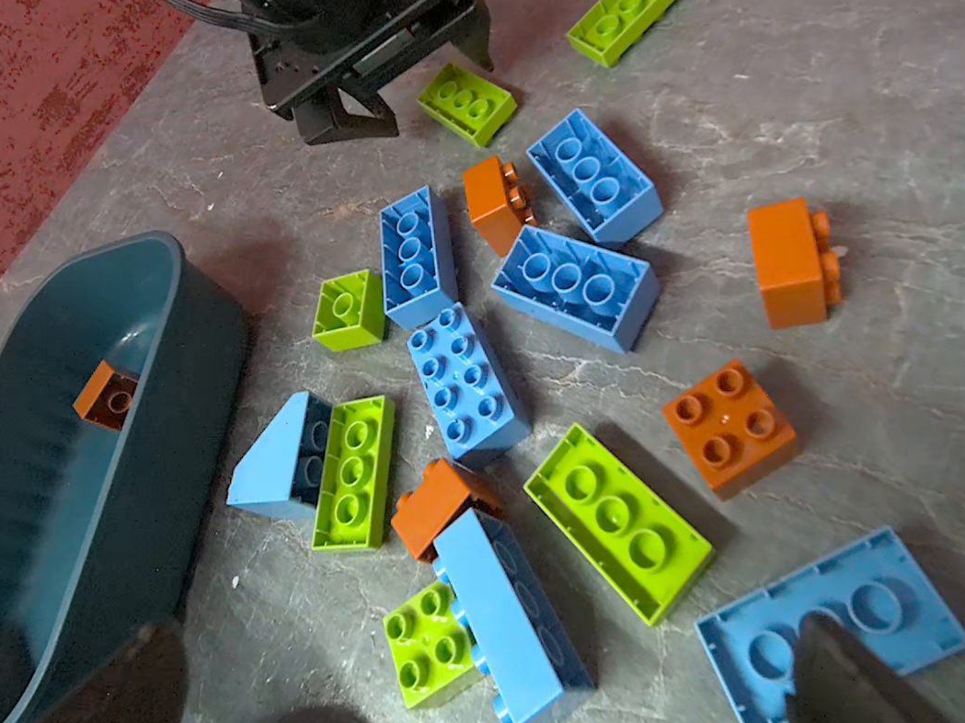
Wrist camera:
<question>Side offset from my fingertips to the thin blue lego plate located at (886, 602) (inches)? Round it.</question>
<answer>From here, 5 inches right.</answer>
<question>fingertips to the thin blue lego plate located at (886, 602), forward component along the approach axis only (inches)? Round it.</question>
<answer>About 2 inches along the axis.</answer>
